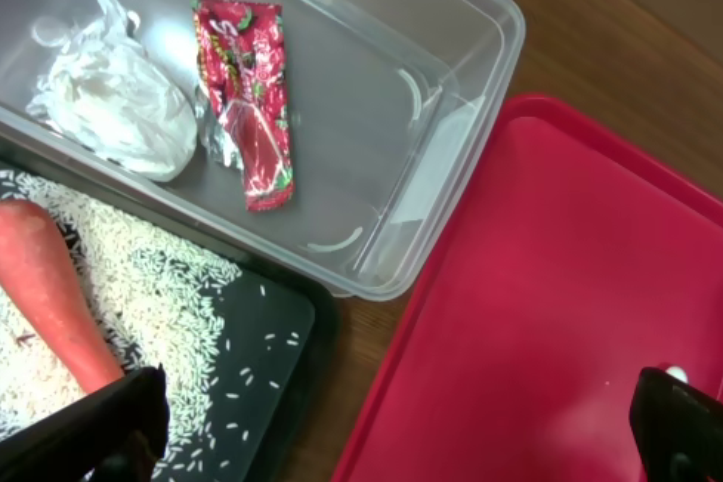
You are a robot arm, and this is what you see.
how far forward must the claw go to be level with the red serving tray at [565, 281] 9.6 inches
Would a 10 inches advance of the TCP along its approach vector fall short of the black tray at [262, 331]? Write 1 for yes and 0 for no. 0
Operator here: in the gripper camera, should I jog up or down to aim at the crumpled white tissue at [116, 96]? up
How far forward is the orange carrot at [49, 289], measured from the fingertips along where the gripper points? 5.6 inches
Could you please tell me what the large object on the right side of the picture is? A red tray
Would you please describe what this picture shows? A gripper's dark fingers reach in over a wooden surface holding a clear plastic container with a red wrapper and a white plastic bag in it, a black tray with white grains and a carrot, and a mostly empty red tray.
